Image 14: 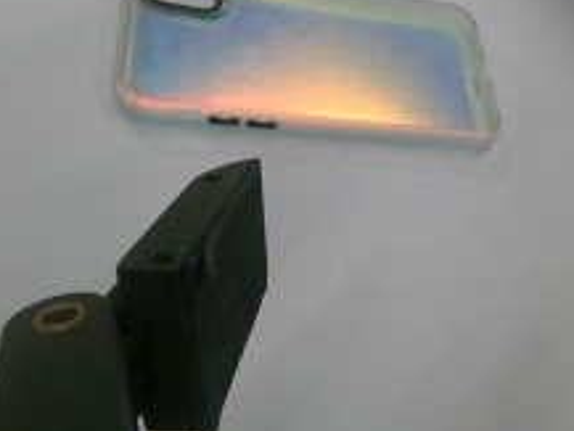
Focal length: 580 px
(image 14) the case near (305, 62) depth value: 0.23 metres
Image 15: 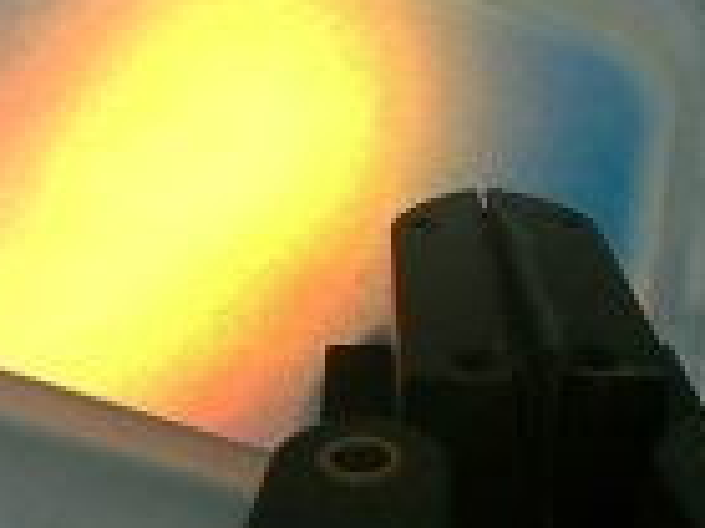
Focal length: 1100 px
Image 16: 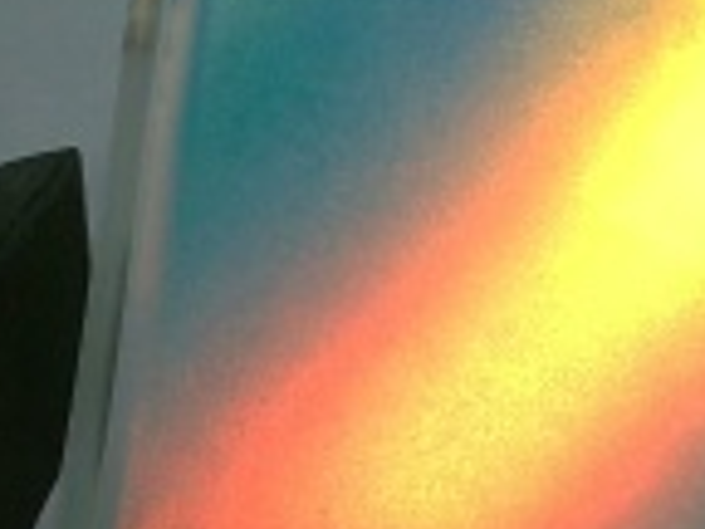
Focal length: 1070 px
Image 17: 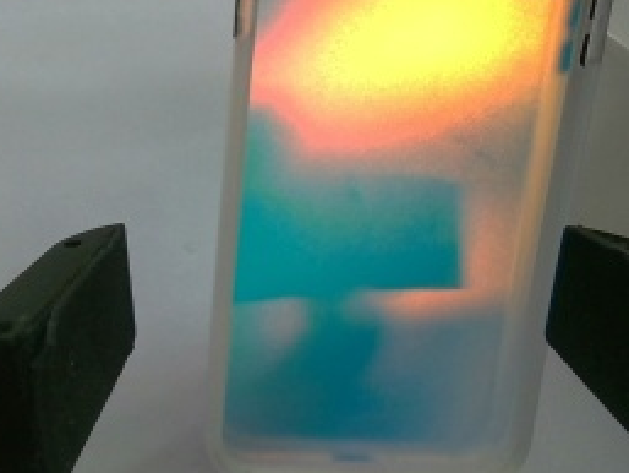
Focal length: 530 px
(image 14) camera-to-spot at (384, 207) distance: 0.21 metres
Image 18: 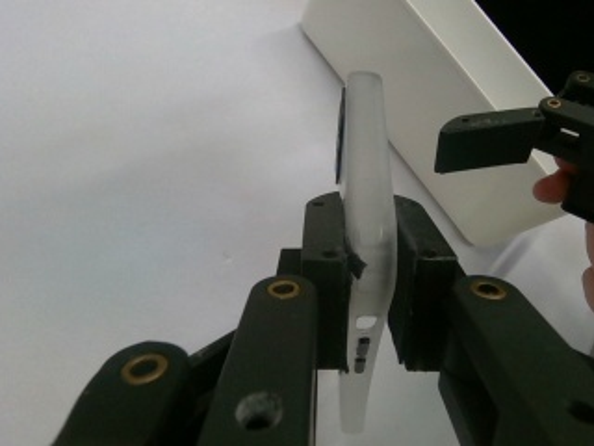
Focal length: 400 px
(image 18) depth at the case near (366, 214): 0.09 metres
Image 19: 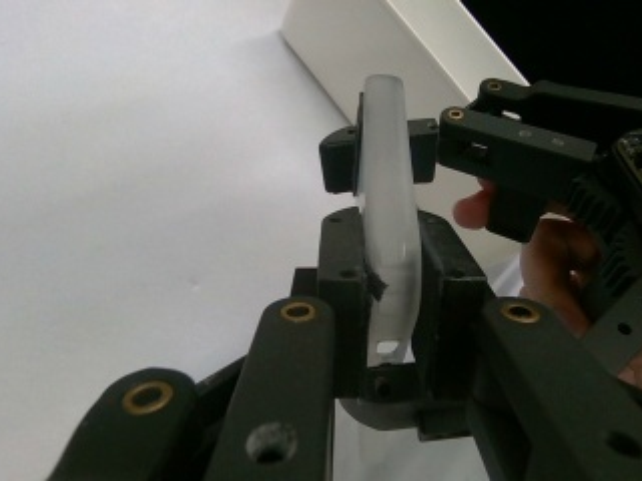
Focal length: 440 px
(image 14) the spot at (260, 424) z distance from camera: 0.17 metres
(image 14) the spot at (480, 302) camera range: 0.20 metres
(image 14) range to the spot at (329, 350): 0.18 metres
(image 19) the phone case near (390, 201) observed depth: 0.09 metres
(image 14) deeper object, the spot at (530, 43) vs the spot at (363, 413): the spot at (530, 43)
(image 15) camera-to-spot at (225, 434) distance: 0.10 metres
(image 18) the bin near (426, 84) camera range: 0.30 metres
